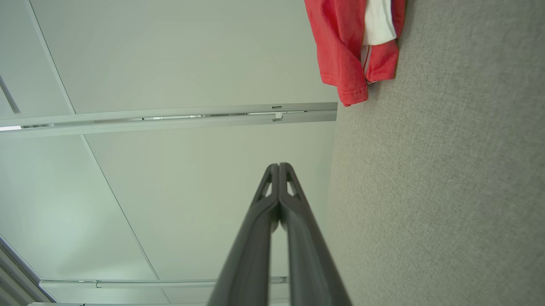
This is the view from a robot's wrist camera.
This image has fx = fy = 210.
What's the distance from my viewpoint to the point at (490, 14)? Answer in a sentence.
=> The distance between the lens and the point at (490, 14) is 11.2 centimetres.
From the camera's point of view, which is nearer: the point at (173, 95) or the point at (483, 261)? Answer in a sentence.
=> In the depth comparison of the point at (173, 95) and the point at (483, 261), the closer one is the point at (483, 261).
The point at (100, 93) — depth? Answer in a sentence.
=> Looking through the camera, the point at (100, 93) is about 56.6 centimetres away.
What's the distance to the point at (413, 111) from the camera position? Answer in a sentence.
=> The camera is separated from the point at (413, 111) by 18.1 centimetres.
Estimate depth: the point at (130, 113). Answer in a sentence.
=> From the lens, the point at (130, 113) is about 58.6 centimetres away.
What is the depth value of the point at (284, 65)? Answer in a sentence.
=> The camera's distance to the point at (284, 65) comes out to 57.0 centimetres.
